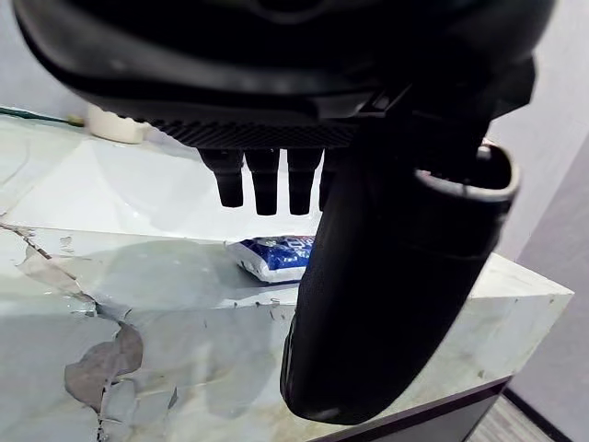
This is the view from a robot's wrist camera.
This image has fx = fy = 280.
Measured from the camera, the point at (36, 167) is 27 cm away.
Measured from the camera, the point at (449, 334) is 25 cm away.
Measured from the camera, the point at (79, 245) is 17 cm away.
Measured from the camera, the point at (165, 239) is 20 cm away.
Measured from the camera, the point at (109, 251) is 17 cm away.
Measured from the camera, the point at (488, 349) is 30 cm away.
